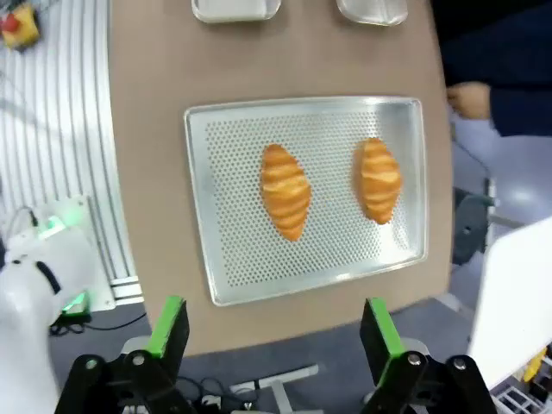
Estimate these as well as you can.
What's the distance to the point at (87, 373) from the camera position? roughly 3 inches
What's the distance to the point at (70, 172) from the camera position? roughly 20 inches
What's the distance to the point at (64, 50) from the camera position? roughly 18 inches
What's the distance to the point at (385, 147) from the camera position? roughly 19 inches
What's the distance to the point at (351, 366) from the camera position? roughly 67 inches
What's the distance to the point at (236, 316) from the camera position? roughly 20 inches
